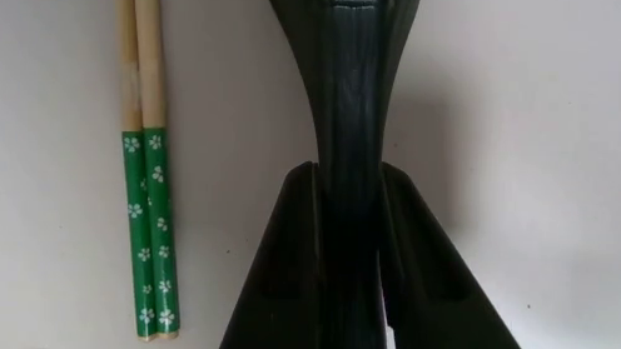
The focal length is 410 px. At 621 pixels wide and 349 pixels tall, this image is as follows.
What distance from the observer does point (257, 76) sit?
13.7cm

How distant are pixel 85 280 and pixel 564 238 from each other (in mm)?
172

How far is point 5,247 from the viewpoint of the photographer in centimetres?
14.2

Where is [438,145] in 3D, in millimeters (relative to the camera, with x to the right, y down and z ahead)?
(44, -10, 140)

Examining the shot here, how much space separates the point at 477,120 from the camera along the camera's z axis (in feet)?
0.46

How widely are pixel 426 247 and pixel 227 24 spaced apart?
9.6 cm

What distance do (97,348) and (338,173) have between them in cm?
11.5

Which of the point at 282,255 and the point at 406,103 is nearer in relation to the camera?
the point at 282,255

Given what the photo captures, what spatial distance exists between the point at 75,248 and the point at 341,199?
0.10 metres

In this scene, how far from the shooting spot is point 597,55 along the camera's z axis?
0.450ft

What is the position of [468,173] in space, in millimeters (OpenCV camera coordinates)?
(55, 0, 142)

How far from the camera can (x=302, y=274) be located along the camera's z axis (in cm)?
8.0

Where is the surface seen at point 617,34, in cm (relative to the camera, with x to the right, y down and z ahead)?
(10.4, -4.7, 13.6)

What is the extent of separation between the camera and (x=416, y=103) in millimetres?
138

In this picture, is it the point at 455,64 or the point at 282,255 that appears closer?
the point at 282,255

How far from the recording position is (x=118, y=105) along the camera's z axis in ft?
0.45

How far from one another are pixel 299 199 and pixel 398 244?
28 mm

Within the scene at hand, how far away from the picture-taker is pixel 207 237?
0.466 ft

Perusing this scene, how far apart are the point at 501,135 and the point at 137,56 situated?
125mm

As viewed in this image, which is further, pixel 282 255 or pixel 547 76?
pixel 547 76

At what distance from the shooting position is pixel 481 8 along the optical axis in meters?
0.14
